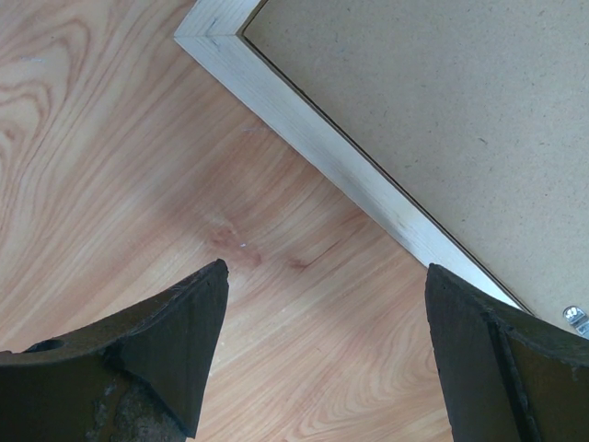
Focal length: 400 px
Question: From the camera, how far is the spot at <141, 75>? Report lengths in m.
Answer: 0.157 m

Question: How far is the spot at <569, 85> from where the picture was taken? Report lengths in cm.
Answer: 14.5 cm

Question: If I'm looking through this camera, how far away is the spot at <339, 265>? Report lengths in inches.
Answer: 7.3 in

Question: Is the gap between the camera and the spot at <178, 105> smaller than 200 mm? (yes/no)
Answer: yes

